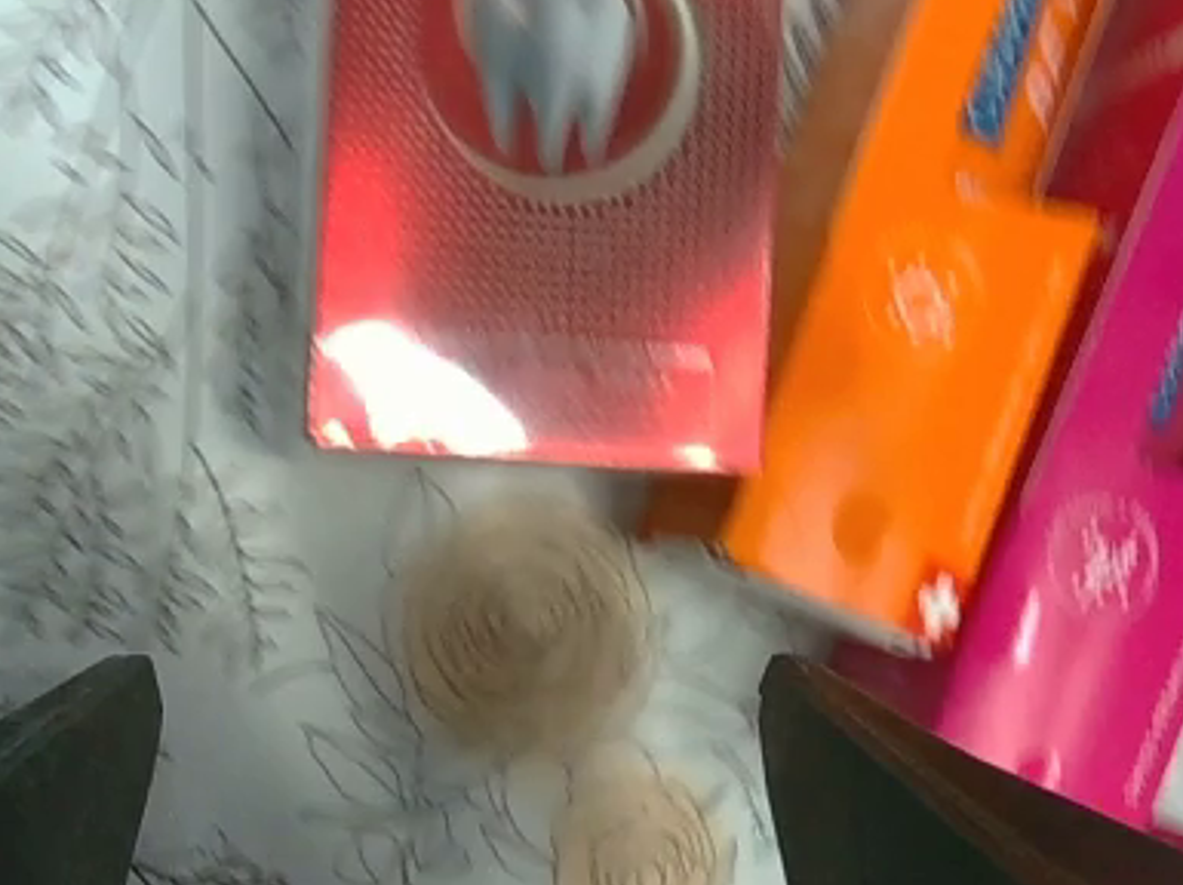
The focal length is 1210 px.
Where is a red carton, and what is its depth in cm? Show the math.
Position in the image: (542, 287)
Edges: (331, 106), (776, 127)
Size in pixels = √((776 - 331)² + (127 - 106)²) = 445 px
Physical size ≈ 5.2 cm
Depth = focal length × physical size / size in pixels = 1210 × 5.2 / 445 = 14.1 cm
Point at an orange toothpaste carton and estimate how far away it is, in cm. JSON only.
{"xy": [932, 278], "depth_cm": 15.5}
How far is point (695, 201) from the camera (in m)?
0.141
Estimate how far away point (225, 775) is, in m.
0.174
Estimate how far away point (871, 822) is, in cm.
11.0
